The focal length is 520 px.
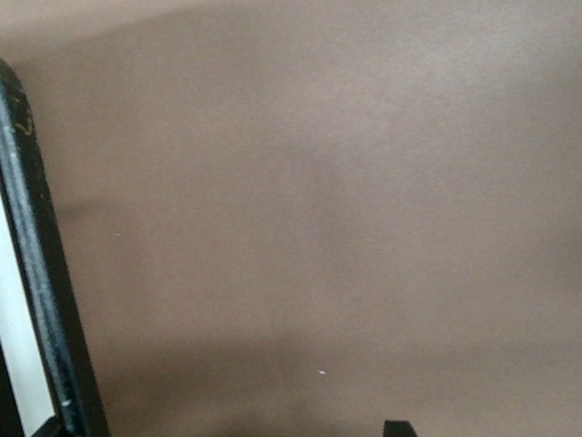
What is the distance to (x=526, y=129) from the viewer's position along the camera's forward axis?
0.27 metres

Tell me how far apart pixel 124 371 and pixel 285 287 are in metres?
0.10

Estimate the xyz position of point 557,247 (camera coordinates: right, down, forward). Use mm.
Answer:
(138, 16, 272)

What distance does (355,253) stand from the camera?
27.8 centimetres

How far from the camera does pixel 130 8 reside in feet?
0.94

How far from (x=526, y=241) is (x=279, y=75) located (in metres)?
0.16

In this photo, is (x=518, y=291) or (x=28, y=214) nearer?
(x=28, y=214)

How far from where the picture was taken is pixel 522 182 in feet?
0.90

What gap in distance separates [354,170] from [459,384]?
127 mm

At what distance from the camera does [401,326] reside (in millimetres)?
276

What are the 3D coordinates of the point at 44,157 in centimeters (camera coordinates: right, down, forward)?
(-14.1, -3.5, 29.0)

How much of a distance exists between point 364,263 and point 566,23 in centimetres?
15.9

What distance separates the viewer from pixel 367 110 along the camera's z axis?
0.917 feet

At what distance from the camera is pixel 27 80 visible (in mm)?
291

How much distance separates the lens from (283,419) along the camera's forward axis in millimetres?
278

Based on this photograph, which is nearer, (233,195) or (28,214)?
(28,214)

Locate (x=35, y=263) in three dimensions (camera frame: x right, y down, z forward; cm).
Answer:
(-7.0, 1.2, 13.6)

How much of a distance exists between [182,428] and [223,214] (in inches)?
4.86

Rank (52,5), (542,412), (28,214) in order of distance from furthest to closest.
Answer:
(52,5) → (542,412) → (28,214)

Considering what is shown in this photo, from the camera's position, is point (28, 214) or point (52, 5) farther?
point (52, 5)

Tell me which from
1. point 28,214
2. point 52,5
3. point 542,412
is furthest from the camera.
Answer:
point 52,5

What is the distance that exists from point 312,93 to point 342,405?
0.17m

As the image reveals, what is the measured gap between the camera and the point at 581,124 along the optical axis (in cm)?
27.3
